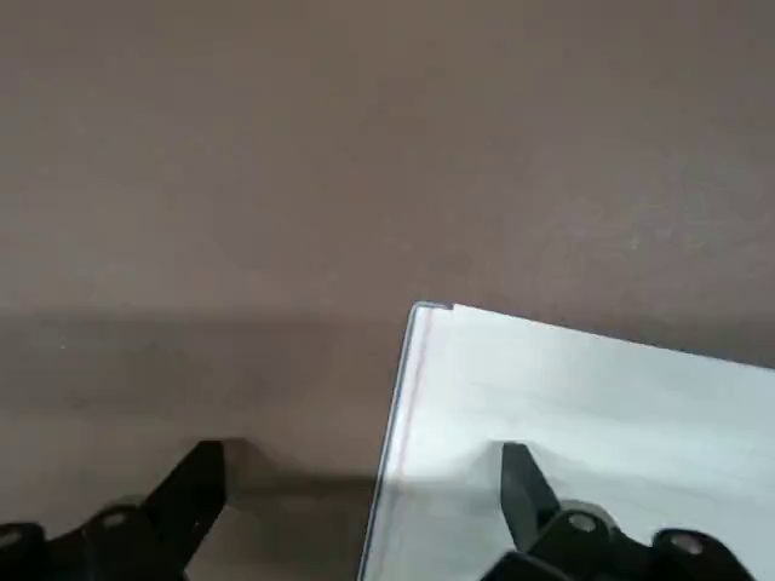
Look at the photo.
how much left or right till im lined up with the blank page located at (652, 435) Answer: right: 87 millimetres
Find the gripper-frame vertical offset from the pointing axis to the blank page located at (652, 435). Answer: up: 12 millimetres
